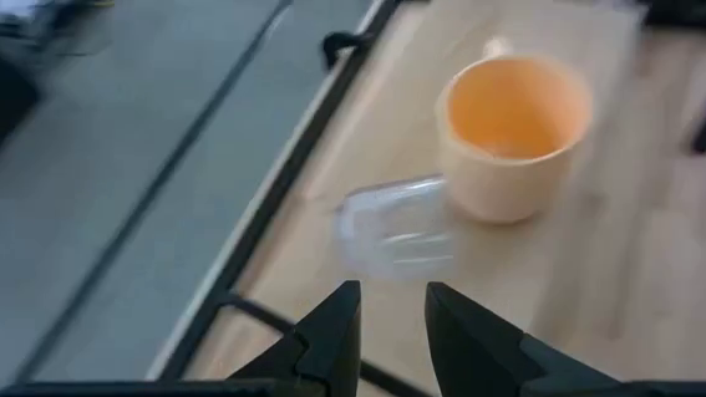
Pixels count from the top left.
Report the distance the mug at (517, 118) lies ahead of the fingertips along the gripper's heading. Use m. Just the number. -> 0.196
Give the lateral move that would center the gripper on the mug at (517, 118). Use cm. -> right 10.2
